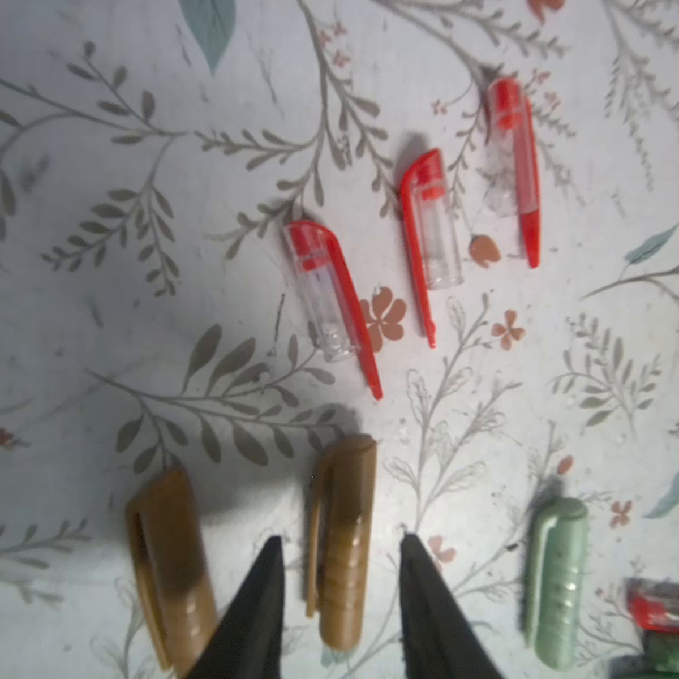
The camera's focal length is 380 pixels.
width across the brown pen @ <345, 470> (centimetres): 1.8
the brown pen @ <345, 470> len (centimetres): 5.7
